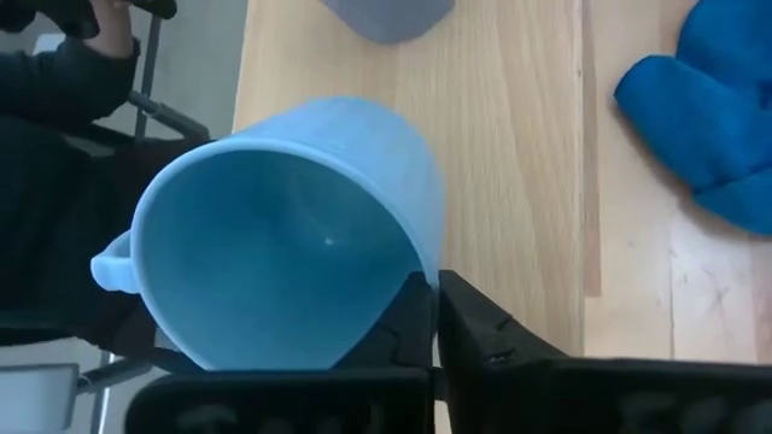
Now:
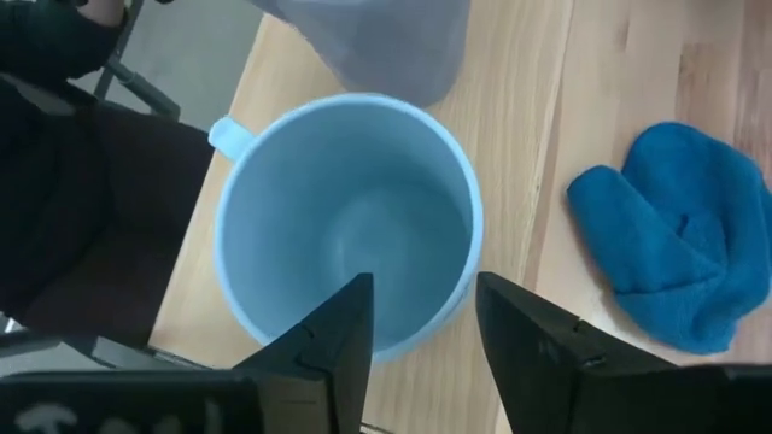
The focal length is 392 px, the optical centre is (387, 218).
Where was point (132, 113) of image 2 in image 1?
[161, 142]
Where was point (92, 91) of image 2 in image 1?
[131, 135]
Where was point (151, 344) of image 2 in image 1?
hidden
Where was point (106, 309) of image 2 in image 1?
hidden
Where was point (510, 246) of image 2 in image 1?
[561, 146]
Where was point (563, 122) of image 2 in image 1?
[595, 23]
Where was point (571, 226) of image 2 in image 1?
[626, 133]
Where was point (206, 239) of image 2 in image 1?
hidden
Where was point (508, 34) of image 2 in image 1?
out of view
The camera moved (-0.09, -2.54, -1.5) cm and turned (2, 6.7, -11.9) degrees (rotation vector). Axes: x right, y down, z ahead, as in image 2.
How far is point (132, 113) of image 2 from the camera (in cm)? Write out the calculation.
Same point in image 1: (161, 142)
Lens distortion: small
With the camera's turn undone = (161, 142) rotated by (-2, -6.7, 11.9) degrees = (119, 98)
Shift in y = 98 - 113 = -15 px
Pixels from centre = 98 - 218 = -120 px
Depth = (focal length * move down - pixels from centre * move ahead) / shift = (392 * (-2.54) - (-120) * (-1.5)) / (-15) = (-995.68 - 180) / (-15) = -1175.68 / (-15) = 78.4 cm
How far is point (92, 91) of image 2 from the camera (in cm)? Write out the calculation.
Same point in image 1: (131, 135)
Lens distortion: small
With the camera's turn undone = (131, 135) rotated by (-2, -6.7, 11.9) degrees = (87, 83)
Shift in y = 83 - 91 = -8 px, too small to triangulate
Depth by eye ~ 156.1 cm
